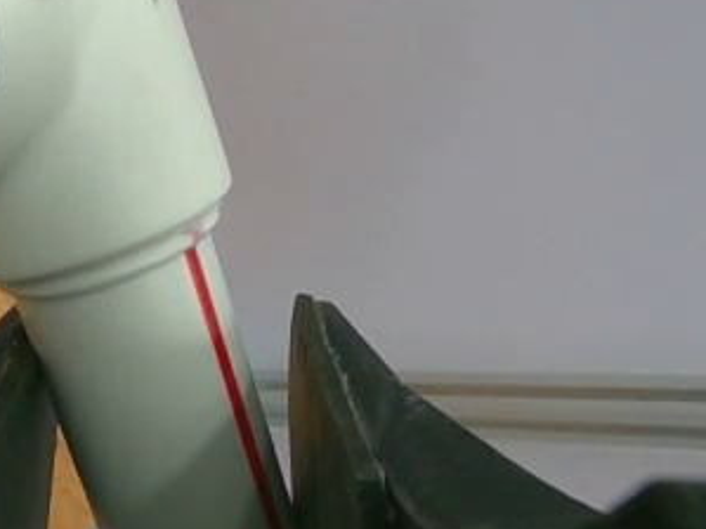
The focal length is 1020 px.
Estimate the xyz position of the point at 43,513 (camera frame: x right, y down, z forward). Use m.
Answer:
(-0.039, 0.032, 0.125)

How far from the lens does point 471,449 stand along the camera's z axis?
0.095 meters

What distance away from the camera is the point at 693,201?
0.543m

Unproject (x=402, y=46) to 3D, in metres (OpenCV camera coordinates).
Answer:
(0.024, -0.113, 0.533)

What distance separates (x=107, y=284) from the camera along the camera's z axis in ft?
0.363

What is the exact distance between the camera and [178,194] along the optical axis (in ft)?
0.364

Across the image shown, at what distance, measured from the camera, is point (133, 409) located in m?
0.117

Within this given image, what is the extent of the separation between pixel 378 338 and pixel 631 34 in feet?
0.903

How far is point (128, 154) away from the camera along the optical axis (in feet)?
0.347

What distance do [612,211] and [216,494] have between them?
46.9 centimetres

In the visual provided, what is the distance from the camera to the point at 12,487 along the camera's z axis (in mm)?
102

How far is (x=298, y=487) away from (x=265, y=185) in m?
0.520

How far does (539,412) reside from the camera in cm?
65.7

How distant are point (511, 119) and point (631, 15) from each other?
8.3 centimetres

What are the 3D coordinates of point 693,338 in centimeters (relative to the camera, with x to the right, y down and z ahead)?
(18.3, 4.0, 60.3)

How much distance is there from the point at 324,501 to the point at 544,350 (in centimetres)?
56.2

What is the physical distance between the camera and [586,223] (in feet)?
1.881

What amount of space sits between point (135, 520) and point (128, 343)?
2.4 cm
